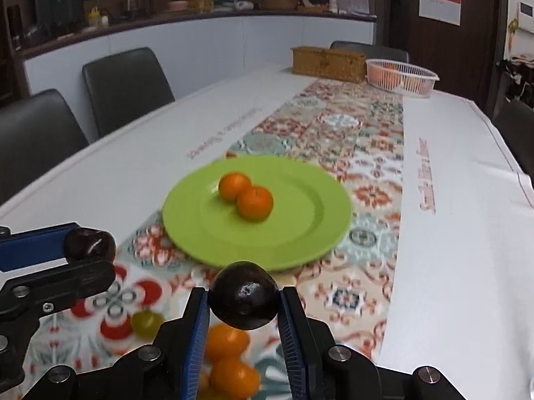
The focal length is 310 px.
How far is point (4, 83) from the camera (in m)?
0.834
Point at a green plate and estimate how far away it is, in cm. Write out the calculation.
Pixel: (308, 219)
Edge pixels: (163, 205), (350, 218)
Size in the image = √((350 − 163)² + (218 − 205)²) = 187 px
True size ≈ 21.4 cm
Depth = focal length × true size / size in the image = 310 × 21.4 / 187 = 35.5 cm
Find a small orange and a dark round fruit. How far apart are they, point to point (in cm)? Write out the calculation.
Small orange: pixel (256, 201), depth ≈ 33.1 cm
Dark round fruit: pixel (242, 295), depth ≈ 10.9 cm
Offset in the image plane ≈ 4.5 cm
Depth offset = 33.1 − 10.9 = 22.2 cm
Total distance = √(offset in the image plane² + depth offset²) = √(4.5² + 22.2²) = 22.7 cm
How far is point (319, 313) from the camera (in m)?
0.250
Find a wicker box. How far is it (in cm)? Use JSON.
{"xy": [311, 61], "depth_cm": 95.3}
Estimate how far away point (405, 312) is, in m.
0.240
